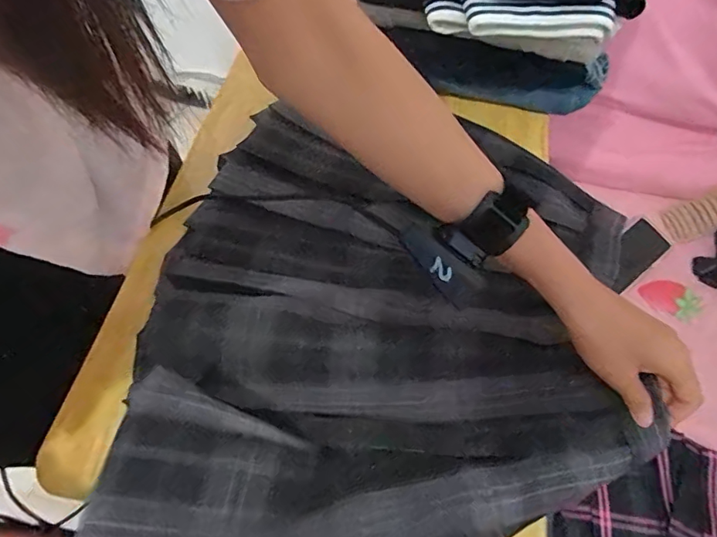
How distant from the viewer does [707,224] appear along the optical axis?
842 millimetres

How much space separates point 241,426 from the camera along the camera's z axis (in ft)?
1.104

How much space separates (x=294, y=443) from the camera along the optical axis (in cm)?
34.1

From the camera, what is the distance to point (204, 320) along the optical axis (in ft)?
1.407

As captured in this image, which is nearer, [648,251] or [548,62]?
[548,62]

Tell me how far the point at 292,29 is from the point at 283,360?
0.256m

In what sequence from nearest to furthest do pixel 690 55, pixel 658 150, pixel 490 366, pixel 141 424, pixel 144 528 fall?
1. pixel 144 528
2. pixel 141 424
3. pixel 490 366
4. pixel 690 55
5. pixel 658 150

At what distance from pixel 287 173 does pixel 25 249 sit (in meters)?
0.241

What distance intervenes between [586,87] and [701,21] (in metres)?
0.353

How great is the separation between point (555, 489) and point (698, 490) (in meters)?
0.425

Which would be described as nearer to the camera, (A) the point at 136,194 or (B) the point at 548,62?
(A) the point at 136,194

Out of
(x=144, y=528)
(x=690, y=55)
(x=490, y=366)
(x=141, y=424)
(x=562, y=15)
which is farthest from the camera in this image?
(x=690, y=55)

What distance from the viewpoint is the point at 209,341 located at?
0.424 meters

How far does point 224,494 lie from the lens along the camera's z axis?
31.6 cm

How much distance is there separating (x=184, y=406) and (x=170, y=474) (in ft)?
0.140

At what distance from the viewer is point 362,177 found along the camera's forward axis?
530 mm

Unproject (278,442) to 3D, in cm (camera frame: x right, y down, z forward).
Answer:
(-5.3, 11.6, 33.7)

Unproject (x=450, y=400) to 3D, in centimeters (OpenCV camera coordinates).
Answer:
(7.5, 10.7, 39.8)

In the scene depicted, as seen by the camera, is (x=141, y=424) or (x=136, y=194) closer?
(x=141, y=424)

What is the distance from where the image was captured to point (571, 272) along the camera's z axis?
339 mm

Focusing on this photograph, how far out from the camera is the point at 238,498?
316 mm

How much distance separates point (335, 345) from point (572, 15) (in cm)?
38.0

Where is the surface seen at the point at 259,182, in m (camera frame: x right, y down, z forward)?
(-0.100, -0.088, 0.518)
